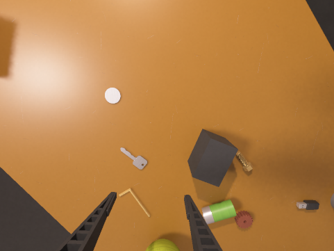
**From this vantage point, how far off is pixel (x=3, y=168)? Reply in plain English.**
0.299 m from the camera.

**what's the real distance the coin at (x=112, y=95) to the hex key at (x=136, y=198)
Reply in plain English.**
approx 0.173 m

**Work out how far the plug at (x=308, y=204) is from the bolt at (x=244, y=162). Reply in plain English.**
roughly 0.135 m

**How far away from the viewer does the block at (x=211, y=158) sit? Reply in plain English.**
Its depth is about 0.242 m.

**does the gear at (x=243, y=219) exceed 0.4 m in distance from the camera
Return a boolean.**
false

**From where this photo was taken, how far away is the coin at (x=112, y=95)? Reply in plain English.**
About 0.274 m from the camera.

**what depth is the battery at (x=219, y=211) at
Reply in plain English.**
0.294 m.

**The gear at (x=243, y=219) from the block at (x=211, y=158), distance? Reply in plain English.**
The distance is about 0.152 m.

